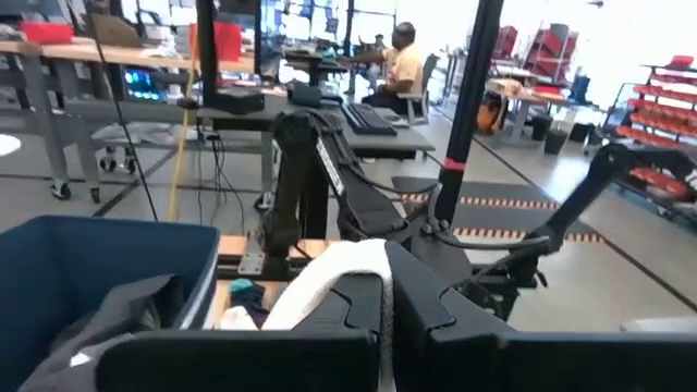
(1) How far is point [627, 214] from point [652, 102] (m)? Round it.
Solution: 1.30 meters
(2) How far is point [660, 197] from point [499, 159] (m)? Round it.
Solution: 1.64 meters
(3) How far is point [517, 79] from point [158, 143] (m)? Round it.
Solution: 5.05 meters
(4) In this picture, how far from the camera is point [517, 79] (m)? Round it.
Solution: Around 5.33 meters.
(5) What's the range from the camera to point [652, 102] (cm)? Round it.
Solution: Roughly 362 centimeters from the viewpoint.
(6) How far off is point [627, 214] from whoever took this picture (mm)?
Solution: About 3288 millimeters.
